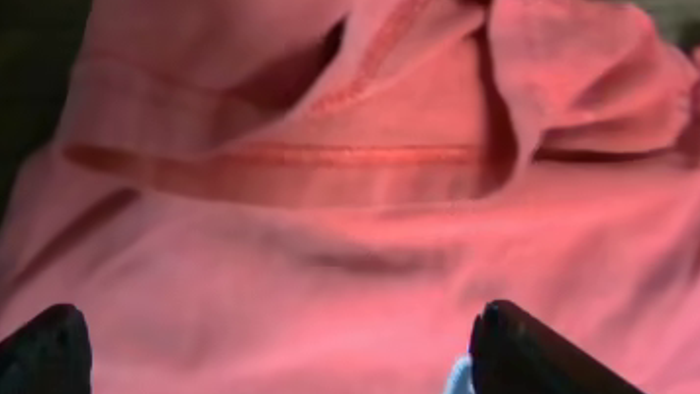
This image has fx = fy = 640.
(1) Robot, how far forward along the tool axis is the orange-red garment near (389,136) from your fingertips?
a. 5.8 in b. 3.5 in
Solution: b. 3.5 in
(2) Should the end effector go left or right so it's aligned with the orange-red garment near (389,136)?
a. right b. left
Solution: a. right
